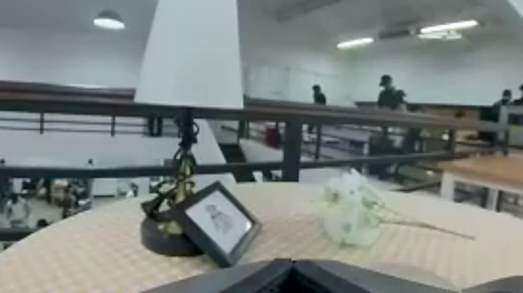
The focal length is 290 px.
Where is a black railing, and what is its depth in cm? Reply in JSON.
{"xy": [62, 106], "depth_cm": 62.5}
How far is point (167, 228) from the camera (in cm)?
37.1
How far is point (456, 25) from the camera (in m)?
4.59
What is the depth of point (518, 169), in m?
1.24
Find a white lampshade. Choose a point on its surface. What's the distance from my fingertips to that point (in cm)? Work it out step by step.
Where the fingertips would meet: pixel (304, 251), depth ~ 11.0 cm
White lampshade: pixel (190, 64), depth ~ 34.3 cm
Forward = object depth - fingertip depth = 34.3 - 11.0 = 23.3 cm
Right of the fingertips ~ -12.4 cm
Down from the fingertips ~ -12.1 cm
Straight-line distance = sqrt(forward**2 + right**2 + down**2) = sqrt(23.3**2 + (-12.4)**2 + (-12.1)**2) = 29.0 cm
